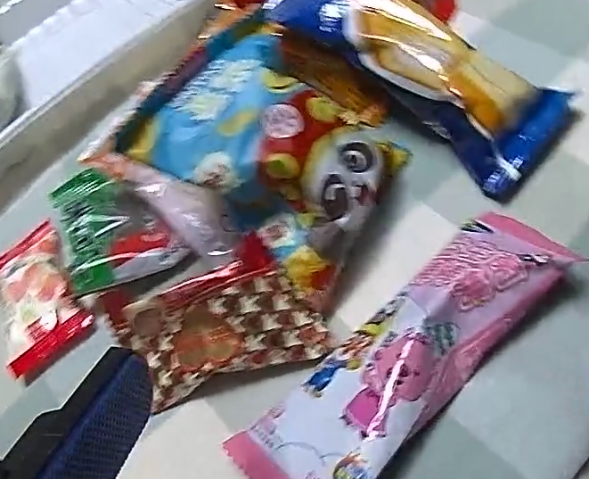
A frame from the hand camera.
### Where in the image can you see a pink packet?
(399, 378)

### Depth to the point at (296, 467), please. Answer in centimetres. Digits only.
14.8

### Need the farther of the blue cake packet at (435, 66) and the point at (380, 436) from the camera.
blue cake packet at (435, 66)

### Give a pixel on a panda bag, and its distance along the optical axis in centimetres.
(257, 137), 17.1 cm

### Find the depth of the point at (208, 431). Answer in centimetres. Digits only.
17.8

